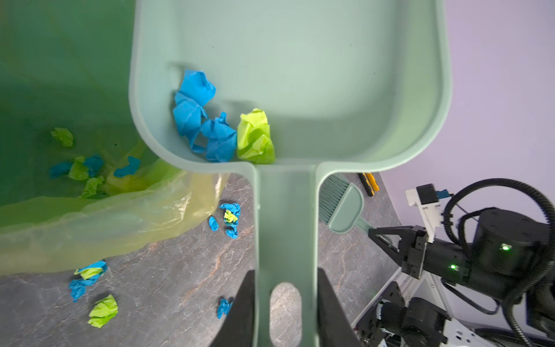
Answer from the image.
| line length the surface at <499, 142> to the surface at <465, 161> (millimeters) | 81 |
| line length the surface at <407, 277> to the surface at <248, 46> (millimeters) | 764 |
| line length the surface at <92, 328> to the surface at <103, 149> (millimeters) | 247 |
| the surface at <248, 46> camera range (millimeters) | 120 |
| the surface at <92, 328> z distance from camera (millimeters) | 275 |
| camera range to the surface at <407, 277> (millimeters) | 622 |
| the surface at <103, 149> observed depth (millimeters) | 323 |
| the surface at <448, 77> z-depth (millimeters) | 83 |
